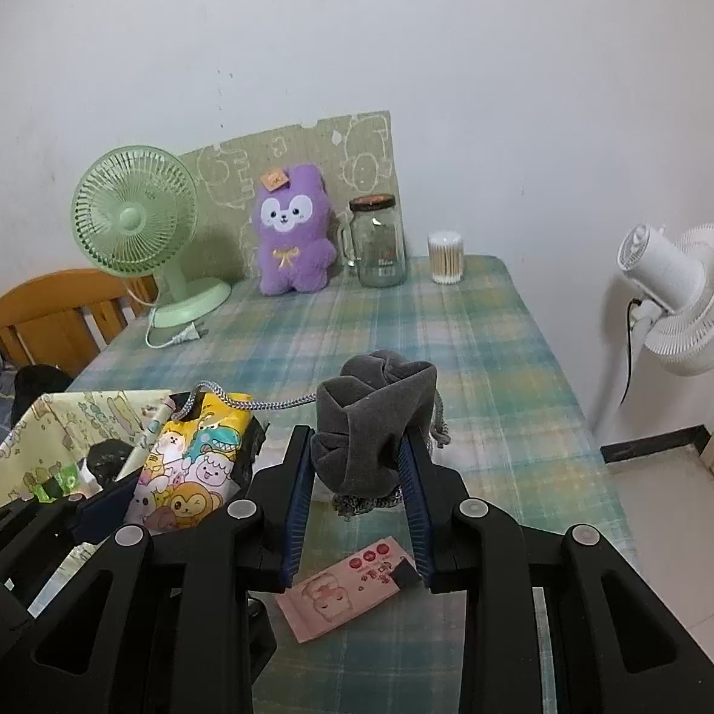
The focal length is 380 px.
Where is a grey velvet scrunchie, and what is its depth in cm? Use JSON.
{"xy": [371, 412], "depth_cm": 11.0}
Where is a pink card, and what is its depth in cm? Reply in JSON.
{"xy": [347, 588], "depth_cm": 20.4}
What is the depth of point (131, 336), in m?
0.599
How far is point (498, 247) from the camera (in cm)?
65.2
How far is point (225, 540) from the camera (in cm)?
6.6
